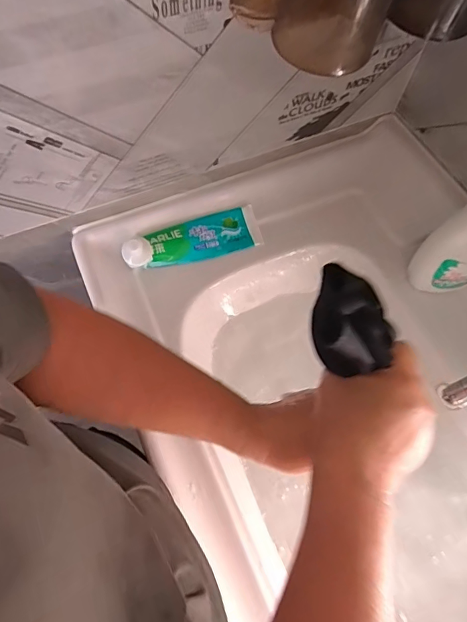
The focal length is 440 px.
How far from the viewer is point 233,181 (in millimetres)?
575

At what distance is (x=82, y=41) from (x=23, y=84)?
0.200 ft

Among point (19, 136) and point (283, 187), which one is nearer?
point (19, 136)

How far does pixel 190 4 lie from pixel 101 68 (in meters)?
0.093

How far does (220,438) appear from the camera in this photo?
351 millimetres

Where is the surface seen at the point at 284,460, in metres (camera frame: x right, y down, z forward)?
(0.037, 0.112, 0.343)

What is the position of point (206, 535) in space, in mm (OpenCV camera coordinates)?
(-26, 205, 419)

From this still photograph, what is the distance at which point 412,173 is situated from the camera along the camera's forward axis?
595 mm

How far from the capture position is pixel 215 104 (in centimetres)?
45.5

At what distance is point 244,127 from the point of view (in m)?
0.508

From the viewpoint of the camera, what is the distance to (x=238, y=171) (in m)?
0.572

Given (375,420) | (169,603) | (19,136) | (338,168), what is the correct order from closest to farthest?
(169,603) < (375,420) < (19,136) < (338,168)

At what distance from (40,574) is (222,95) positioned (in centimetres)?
43.4

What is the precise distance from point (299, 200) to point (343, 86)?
146 mm

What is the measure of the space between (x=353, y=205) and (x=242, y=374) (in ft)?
0.880

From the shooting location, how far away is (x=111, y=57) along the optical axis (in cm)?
36.1

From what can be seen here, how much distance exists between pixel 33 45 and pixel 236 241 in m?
0.318

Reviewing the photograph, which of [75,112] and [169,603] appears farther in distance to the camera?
[75,112]

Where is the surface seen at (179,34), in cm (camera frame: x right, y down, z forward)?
(-4.8, -24.5, 37.0)

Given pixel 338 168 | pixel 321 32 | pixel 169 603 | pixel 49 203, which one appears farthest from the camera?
pixel 338 168

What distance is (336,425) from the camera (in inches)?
12.15

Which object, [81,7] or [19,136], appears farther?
[19,136]

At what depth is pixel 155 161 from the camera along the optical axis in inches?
19.36
